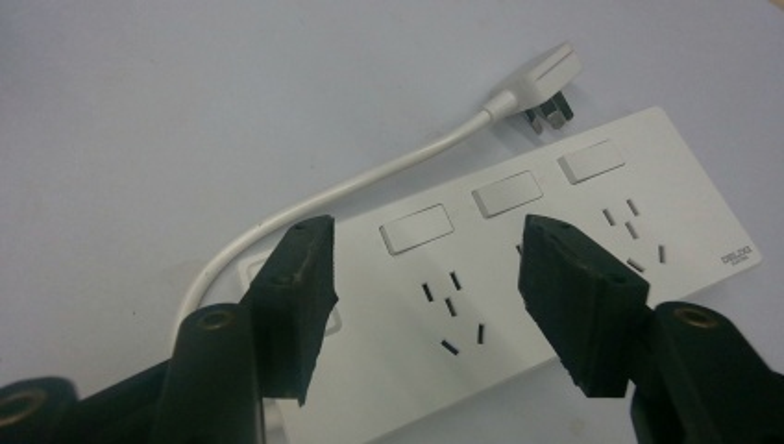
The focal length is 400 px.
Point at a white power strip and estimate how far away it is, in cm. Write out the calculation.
Pixel: (433, 335)
Endpoints: (451, 182), (532, 366)
Apparent span = sqrt((532 - 451)**2 + (366 - 182)**2) = 201 px
Actual span ~ 8.3 cm
Distance from the camera = focal length * actual span / apparent span = 400 * 8.3 / 201 = 16.5 cm
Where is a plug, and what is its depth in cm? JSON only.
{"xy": [529, 97], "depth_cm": 19.0}
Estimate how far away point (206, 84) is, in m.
0.22
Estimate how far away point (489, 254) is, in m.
0.17
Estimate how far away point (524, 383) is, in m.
0.18
